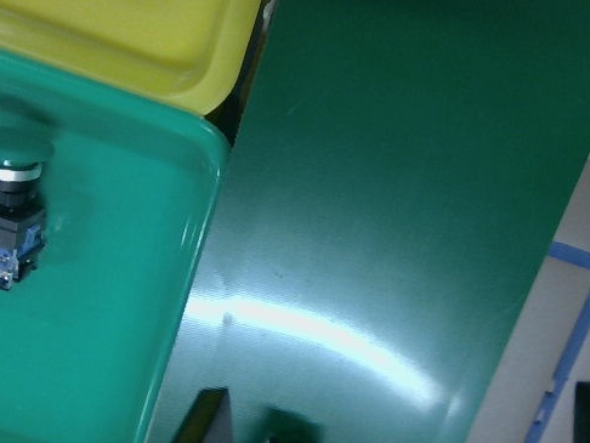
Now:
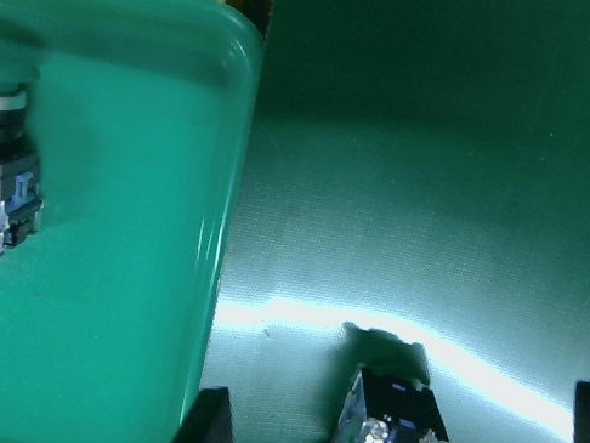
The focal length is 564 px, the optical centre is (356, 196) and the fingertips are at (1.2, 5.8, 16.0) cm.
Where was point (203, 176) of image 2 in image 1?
[175, 239]
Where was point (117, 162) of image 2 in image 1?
[108, 220]
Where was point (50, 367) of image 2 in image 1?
[38, 375]
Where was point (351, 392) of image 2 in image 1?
out of view
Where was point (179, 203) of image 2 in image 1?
[154, 257]
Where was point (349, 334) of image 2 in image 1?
[261, 413]
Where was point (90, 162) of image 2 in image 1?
[86, 218]
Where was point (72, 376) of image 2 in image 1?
[55, 384]
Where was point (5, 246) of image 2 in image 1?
[13, 282]
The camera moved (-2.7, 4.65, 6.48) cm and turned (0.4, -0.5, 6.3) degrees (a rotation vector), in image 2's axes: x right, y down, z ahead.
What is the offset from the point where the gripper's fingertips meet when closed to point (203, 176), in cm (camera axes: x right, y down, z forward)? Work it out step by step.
In image 1: (175, 239)
Lens distortion: small
Corrected for the turn = (175, 239) rotated by (-0.4, 0.5, -6.3) degrees = (186, 262)
Shift in y = 262 − 176 = 86 px
Pixels from centre = 262 − 196 = 66 px
Depth = (focal length × move down − pixels from centre × move ahead) / shift = (564 × 4.65 − 66 × 6.48) / 86 = (2622.6 − 427.68) / 86 = 2194.92 / 86 = 25.5 cm
Right of the camera = (x − centre x) × depth / focal length = (203 − 356) × 25.5 / 564 = -6.9 cm
Down from the camera = (y − centre y) × depth / focal length = (176 − 196) × 25.5 / 564 = -0.9 cm
Offset = (right, down, depth) − fingertips = (-6.9, -0.9, 25.5) − (1.2, 5.8, 16.0) = (-8.1, -6.7, 9.5) cm
Between the fingers? no
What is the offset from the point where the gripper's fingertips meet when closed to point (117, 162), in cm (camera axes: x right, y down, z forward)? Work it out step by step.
In image 1: (108, 220)
Lens distortion: small
Corrected for the turn = (108, 220) rotated by (-0.4, 0.5, -6.3) degrees = (118, 251)
Shift in y = 251 − 162 = 89 px
Pixels from centre = 251 − 196 = 55 px
Depth = (focal length × move down − pixels from centre × move ahead) / shift = (564 × 4.65 − 55 × 6.48) / 89 = (2622.6 − 356.4) / 89 = 2266.2 / 89 = 25.5 cm
Right of the camera = (x − centre x) × depth / focal length = (117 − 356) × 25.5 / 564 = -10.8 cm
Down from the camera = (y − centre y) × depth / focal length = (162 − 196) × 25.5 / 564 = -1.5 cm
Offset = (right, down, depth) − fingertips = (-10.8, -1.5, 25.5) − (1.2, 5.8, 16.0) = (-12.0, -7.3, 9.5) cm
Between the fingers? no
